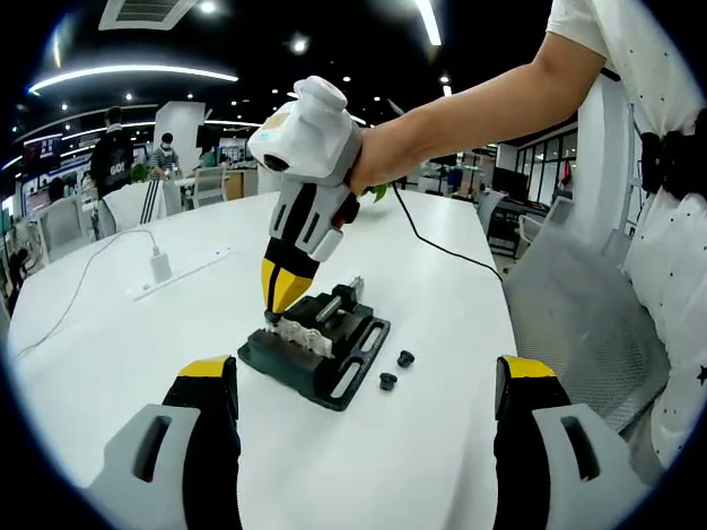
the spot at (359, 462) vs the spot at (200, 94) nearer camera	the spot at (359, 462)
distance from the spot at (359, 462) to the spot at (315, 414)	6 cm
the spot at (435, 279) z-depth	46 cm
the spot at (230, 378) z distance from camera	9 cm
